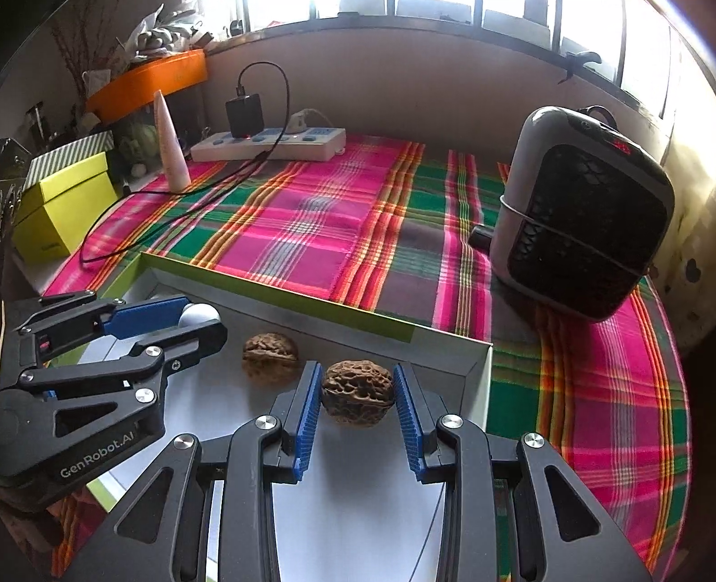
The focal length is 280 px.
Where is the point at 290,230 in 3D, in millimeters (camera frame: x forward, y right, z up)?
(227, -57, 52)

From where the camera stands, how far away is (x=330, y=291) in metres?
0.182

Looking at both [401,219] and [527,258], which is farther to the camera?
[401,219]

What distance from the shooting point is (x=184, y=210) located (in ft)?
0.864

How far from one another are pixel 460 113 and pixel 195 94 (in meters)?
0.509

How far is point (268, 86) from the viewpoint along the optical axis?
0.398m

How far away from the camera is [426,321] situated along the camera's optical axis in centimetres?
16.6

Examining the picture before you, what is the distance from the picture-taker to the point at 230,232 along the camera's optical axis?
227mm

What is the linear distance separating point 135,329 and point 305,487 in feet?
0.397

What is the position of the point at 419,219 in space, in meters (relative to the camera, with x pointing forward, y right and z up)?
(0.237, 0.055, 0.064)

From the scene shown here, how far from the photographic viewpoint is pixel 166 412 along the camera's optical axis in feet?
0.398

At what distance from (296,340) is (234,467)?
10.1cm

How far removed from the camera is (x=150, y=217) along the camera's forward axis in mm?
260

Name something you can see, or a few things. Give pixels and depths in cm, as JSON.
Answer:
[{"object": "wrinkled brown walnut", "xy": [357, 394], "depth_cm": 10.2}]

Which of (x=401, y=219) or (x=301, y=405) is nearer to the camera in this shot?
(x=301, y=405)

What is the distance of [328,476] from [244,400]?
59 millimetres

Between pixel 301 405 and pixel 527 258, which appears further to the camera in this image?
pixel 527 258

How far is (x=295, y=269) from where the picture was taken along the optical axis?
0.637 feet
